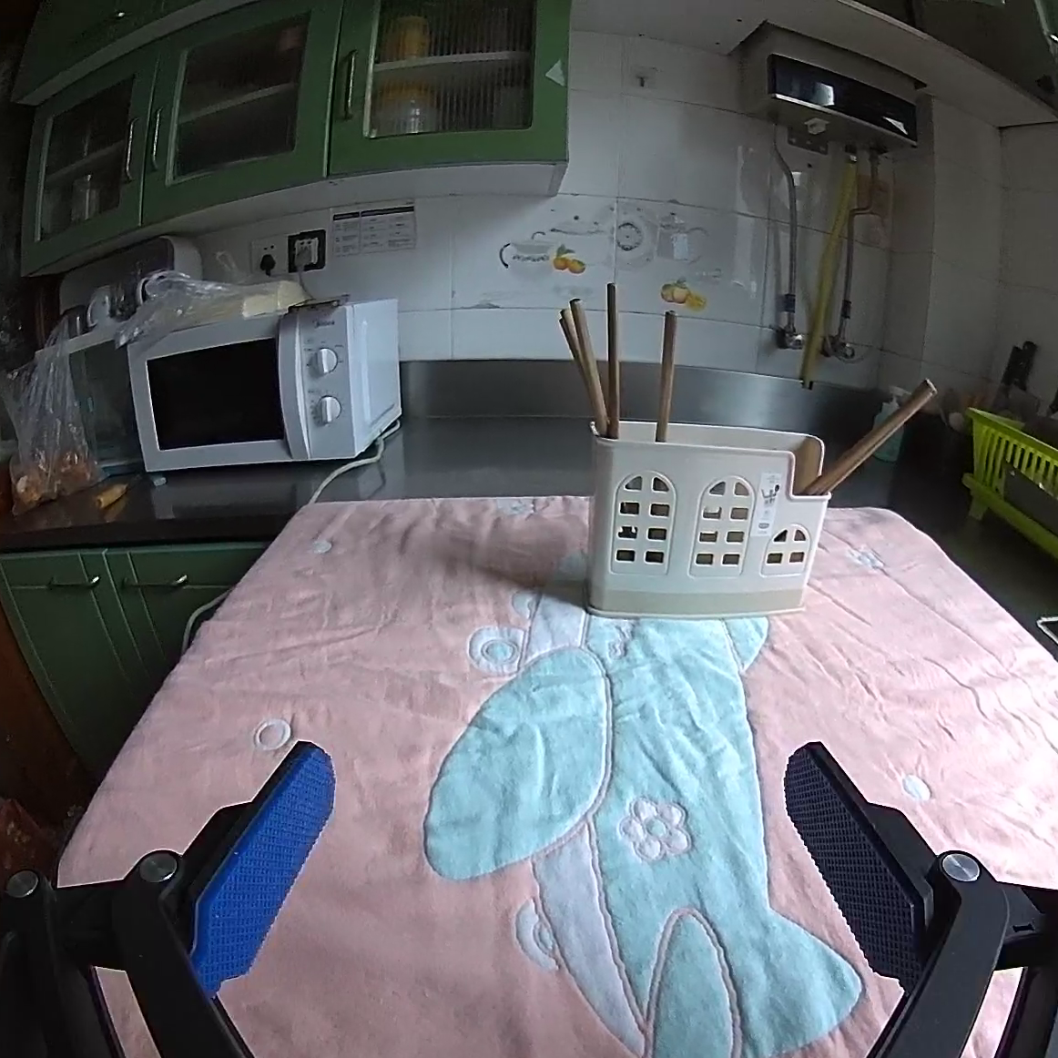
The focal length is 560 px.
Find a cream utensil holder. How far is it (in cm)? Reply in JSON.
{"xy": [705, 528], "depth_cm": 41.6}
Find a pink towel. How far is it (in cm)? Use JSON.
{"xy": [391, 691], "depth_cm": 36.0}
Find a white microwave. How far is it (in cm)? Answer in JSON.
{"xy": [263, 388], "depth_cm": 75.1}
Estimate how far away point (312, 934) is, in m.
0.20
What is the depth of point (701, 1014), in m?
0.18
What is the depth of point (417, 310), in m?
1.04
